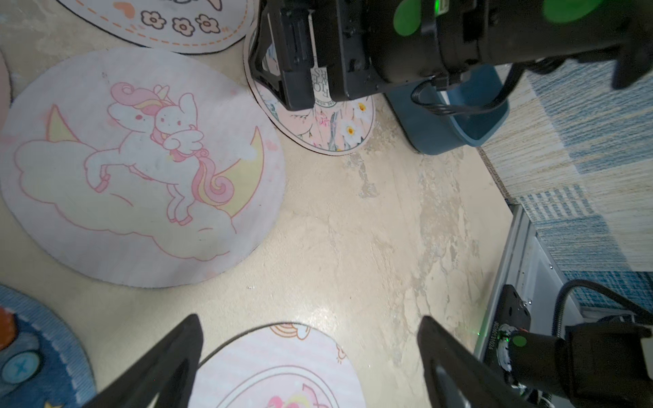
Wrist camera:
In the wrist camera, up or down from the end effector centerline, how far is the pink coaster at (279,367)?

4.0 in down

The pink coaster at (279,367) is to the right of the end effector, true? (Y/N)

N

how far in front of the tool tip is the pink coaster at (279,367), along the approach

~1.5 in

